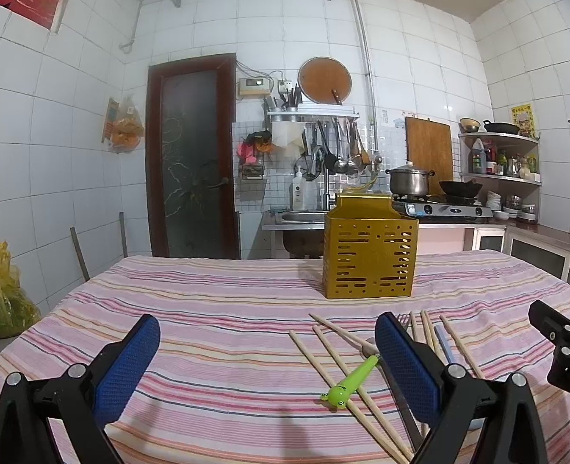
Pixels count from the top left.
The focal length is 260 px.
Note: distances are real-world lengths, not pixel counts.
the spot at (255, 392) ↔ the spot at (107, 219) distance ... 1.7 m.
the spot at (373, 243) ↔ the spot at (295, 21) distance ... 1.9 m.
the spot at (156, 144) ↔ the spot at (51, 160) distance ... 0.8 m.
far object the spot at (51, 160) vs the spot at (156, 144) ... The spot at (156, 144).
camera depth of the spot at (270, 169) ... 1.6 m.
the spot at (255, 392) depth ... 0.2 m.
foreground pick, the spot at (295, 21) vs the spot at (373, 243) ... The spot at (373, 243).
